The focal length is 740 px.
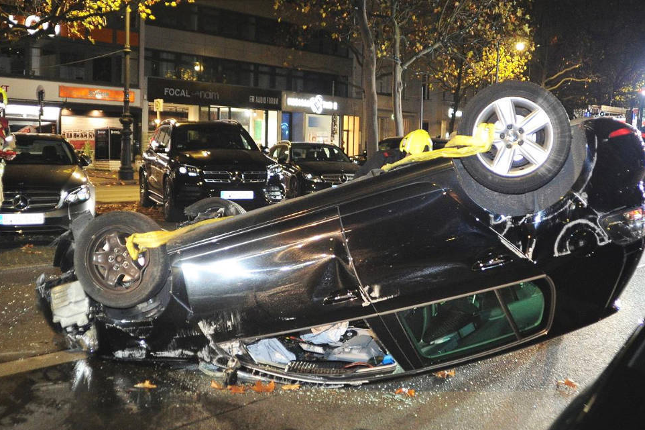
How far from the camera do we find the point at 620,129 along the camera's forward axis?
13.9 ft

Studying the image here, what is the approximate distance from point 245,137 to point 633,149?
1113cm

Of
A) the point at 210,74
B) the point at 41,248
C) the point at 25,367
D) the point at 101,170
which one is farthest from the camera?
the point at 210,74

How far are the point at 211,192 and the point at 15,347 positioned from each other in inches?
303

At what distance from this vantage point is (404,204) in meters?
4.02

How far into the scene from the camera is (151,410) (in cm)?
424

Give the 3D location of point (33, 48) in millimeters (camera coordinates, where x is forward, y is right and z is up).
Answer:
(36222, -14209, 8163)

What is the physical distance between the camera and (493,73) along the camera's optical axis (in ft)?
127

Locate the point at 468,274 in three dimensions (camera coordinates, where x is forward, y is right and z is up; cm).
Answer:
(387, 76, -31)

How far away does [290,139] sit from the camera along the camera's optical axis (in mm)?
49288

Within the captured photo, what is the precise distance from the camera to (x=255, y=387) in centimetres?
461

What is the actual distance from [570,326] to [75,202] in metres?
7.81

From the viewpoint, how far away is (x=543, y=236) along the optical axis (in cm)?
395

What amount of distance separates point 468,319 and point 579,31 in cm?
4068

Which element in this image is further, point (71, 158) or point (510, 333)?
point (71, 158)

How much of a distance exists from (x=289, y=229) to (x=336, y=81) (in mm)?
49470

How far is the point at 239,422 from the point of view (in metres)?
4.07

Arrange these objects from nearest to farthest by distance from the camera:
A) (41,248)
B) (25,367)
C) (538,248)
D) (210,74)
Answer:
(538,248), (25,367), (41,248), (210,74)

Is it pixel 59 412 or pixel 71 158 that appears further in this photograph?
pixel 71 158

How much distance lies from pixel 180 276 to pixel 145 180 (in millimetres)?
11694

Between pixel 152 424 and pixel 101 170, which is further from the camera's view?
pixel 101 170

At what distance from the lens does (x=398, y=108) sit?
24.6m

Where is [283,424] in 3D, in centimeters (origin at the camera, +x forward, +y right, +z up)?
(405, -22, -116)
